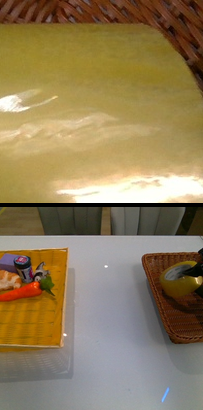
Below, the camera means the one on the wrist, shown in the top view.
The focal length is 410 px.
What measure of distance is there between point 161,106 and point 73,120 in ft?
0.054

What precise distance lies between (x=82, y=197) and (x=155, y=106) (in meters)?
0.022

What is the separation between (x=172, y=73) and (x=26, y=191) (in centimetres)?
3.8

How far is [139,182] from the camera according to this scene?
0.067 m

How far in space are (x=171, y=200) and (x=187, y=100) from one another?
2.0 centimetres

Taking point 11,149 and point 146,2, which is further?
point 146,2

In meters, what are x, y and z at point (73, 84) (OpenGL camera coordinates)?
(-0.005, 0.003, -0.076)

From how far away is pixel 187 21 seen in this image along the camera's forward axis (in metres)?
0.157

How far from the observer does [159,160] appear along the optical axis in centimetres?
7.0

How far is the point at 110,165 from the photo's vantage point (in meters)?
0.068

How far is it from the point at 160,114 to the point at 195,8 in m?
0.092

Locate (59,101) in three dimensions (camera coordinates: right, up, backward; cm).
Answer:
(-0.8, 0.0, -7.3)

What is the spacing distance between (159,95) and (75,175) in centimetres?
2.3

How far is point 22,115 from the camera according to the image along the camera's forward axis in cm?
6.9

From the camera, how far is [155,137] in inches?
2.85

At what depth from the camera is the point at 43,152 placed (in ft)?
0.218

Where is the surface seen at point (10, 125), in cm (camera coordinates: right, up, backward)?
(-1.5, -0.4, -6.8)

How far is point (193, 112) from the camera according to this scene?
78 millimetres

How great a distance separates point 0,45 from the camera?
81 mm
